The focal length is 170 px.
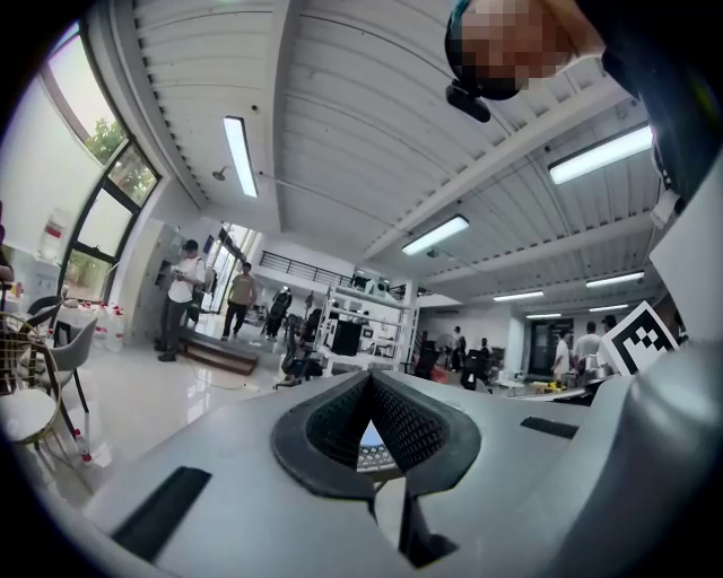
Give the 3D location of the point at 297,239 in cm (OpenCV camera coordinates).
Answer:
(-145.3, -100.8, 335.1)

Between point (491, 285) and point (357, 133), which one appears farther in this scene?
point (491, 285)

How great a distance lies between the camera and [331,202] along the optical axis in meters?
2.378

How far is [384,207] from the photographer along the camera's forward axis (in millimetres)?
2286

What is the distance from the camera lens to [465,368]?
305.8 centimetres

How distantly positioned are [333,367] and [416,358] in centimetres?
179.2

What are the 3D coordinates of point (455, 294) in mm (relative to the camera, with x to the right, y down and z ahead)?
(2738, 187, 4962)

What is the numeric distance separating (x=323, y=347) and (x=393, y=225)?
2261 millimetres

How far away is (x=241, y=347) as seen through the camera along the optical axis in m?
2.689

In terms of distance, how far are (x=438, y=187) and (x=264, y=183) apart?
2409mm

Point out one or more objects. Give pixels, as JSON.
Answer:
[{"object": "white-seated wire chair", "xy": [28, 406]}]

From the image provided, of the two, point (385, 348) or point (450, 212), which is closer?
point (450, 212)

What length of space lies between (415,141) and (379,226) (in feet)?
5.061

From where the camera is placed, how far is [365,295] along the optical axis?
10.596 feet

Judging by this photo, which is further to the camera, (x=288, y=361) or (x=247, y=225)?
(x=247, y=225)

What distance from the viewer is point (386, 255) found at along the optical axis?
12.215ft

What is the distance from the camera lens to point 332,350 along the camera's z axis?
218.3 centimetres

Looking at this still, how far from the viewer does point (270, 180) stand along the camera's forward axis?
1.791 m
